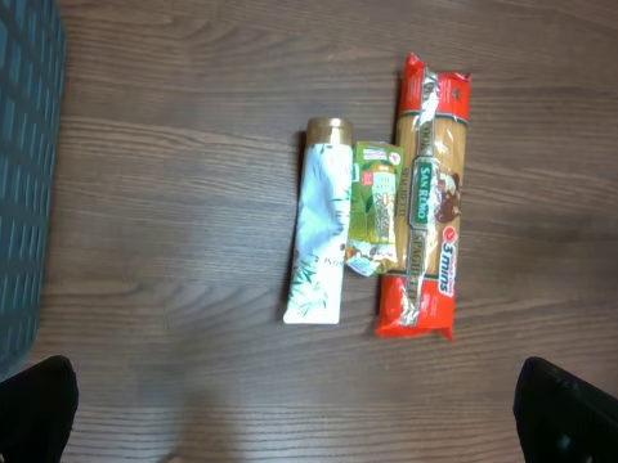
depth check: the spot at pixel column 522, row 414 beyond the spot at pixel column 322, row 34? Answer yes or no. no
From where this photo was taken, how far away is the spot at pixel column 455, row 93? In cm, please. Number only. 47.7
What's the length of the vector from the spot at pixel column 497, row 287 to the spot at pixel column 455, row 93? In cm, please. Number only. 23.5
